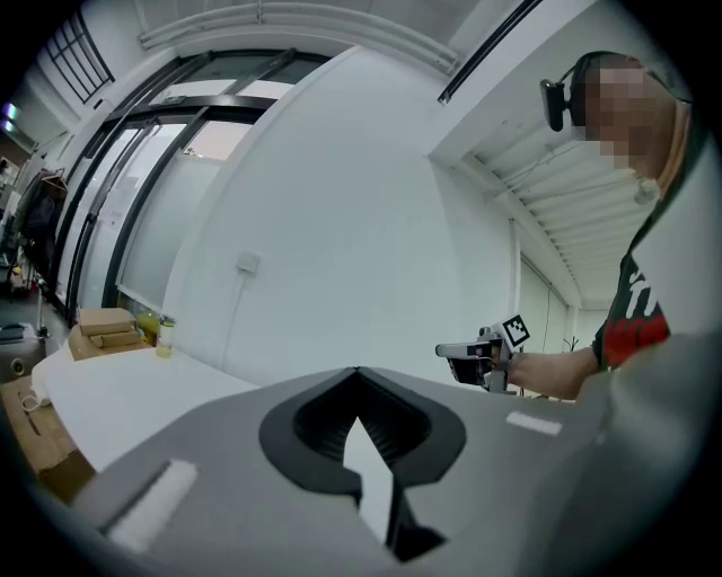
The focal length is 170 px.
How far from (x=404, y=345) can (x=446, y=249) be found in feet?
2.157

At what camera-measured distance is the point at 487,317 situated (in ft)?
3.633

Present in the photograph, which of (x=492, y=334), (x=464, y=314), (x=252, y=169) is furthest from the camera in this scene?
(x=464, y=314)

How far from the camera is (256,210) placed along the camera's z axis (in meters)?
0.708

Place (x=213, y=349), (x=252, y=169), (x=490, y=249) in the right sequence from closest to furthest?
1. (x=213, y=349)
2. (x=252, y=169)
3. (x=490, y=249)

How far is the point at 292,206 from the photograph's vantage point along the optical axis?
2.491 ft

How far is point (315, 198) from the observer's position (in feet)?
2.606

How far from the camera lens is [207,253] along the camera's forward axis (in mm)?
622

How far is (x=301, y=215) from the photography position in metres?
0.769

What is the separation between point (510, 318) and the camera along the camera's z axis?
0.268 metres

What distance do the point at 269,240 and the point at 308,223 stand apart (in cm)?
20.3

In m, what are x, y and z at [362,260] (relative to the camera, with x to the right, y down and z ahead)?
(0.011, -0.130, 0.838)

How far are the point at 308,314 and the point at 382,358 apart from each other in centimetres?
43.2

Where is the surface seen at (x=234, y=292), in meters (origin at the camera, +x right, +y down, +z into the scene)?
(-0.563, 0.025, 0.656)

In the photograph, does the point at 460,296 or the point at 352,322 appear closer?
the point at 352,322

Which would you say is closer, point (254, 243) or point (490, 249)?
point (254, 243)

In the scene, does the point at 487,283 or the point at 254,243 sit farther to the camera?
the point at 487,283

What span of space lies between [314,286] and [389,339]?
46.1 cm

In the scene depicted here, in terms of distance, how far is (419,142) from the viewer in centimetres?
106.7

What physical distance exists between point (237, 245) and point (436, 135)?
59.93 inches

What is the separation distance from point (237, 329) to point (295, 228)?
1.760 ft

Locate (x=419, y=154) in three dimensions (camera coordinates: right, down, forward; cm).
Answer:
(43.7, -98.9, 104.7)

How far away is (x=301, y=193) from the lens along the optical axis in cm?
77.7
